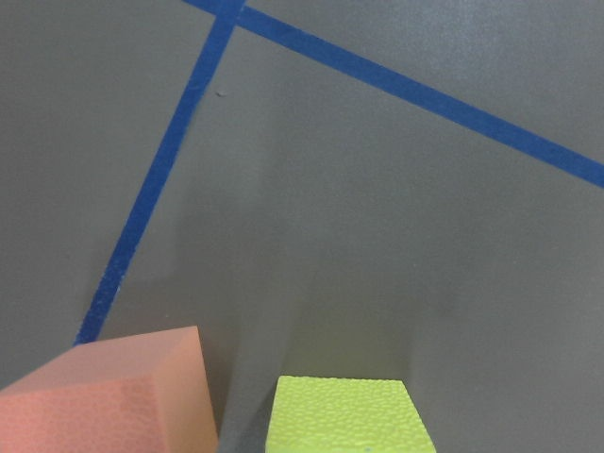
Camera-to-surface at (260, 182) range? Answer: 209mm
From the viewpoint of this shot, is the surface at (151, 92) under 100mm away? Answer: no
How far is the surface at (151, 92) to the surface at (157, 106)? Answer: 7mm
Where along the depth axis is the surface at (295, 351), counting from the camera? Answer: 214mm
What's the range from the camera to the surface at (391, 100)? Answer: 205mm
Which of the two, the surface at (383, 285) or the surface at (48, 417), is further from the camera? Answer: the surface at (383, 285)
So how far away from us is the surface at (157, 106) in this picture? Answer: 208mm
